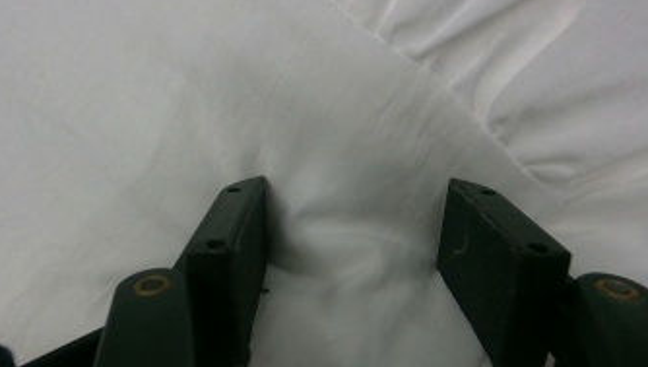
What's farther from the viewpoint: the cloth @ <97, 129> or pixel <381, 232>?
The cloth @ <97, 129>.
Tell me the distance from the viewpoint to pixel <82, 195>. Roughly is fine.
Around 14 cm.
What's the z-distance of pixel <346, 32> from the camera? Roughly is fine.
Around 16 cm.
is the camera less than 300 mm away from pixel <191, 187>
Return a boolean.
True
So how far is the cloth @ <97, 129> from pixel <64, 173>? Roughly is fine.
Around 2 cm.
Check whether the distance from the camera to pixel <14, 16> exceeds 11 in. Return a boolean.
False
